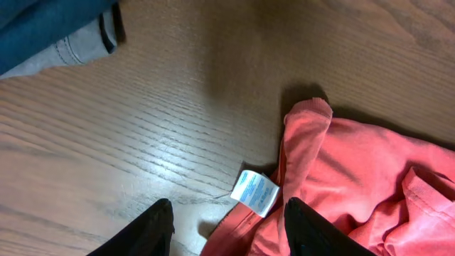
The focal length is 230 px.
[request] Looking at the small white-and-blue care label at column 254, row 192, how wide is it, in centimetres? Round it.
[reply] 4
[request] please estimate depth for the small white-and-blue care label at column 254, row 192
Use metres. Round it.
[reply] 0.20
